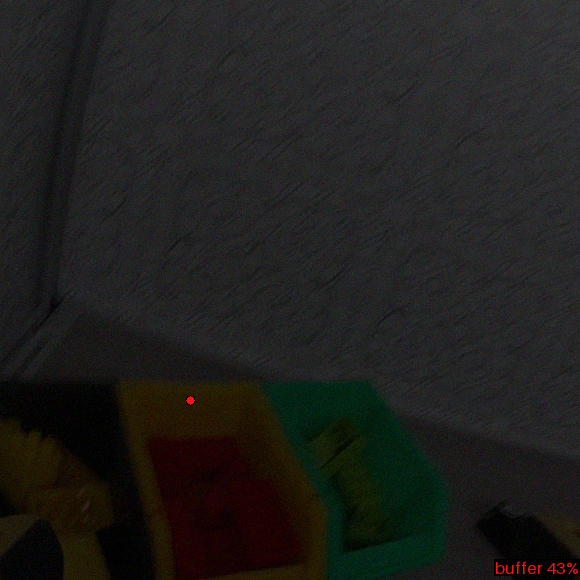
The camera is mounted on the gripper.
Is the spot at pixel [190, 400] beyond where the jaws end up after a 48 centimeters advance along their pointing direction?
no

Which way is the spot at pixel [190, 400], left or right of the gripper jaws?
left

